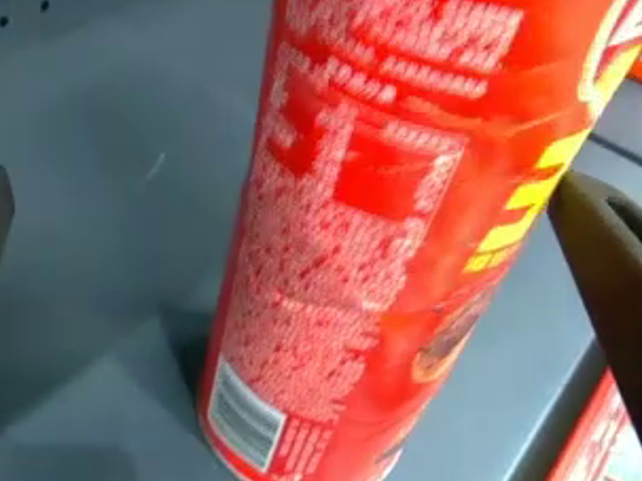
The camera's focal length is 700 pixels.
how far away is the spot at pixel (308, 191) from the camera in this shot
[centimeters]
14.2 cm
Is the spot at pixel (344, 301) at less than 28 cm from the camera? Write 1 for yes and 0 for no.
1
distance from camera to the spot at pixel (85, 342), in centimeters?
22.3 cm
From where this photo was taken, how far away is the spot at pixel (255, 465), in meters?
0.198 m
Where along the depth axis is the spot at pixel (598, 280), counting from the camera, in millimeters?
121 mm
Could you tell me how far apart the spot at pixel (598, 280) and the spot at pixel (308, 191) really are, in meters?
0.055 m
